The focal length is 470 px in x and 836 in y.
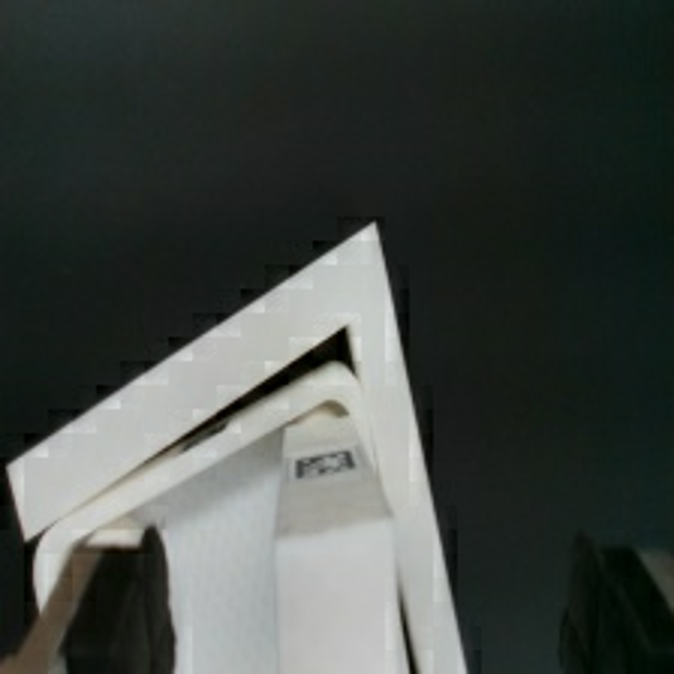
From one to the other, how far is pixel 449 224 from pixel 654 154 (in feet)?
0.37

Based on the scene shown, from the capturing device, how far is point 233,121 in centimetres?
23.4

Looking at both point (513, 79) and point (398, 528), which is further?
point (513, 79)

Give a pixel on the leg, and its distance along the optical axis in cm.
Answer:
(326, 513), 12.5 cm

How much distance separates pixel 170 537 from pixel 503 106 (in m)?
0.21

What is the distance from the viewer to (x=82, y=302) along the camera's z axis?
23.1 cm

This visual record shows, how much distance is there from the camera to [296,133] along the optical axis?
0.24m

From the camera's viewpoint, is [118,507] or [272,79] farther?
[272,79]

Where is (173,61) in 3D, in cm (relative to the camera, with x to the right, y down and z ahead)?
(-8.2, -7.4, 23.1)

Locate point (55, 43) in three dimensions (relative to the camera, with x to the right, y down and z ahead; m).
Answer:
(-0.136, -0.077, 0.227)

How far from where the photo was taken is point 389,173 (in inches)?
9.45

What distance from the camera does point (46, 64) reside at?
22.7 centimetres

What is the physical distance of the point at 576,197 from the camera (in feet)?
0.81

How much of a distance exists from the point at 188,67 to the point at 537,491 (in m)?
0.21

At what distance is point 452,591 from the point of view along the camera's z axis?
248 mm

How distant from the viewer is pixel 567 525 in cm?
25.3

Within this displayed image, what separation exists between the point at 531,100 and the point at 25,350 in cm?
26.0

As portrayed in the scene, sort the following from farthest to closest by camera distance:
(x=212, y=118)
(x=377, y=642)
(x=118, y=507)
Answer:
1. (x=212, y=118)
2. (x=118, y=507)
3. (x=377, y=642)
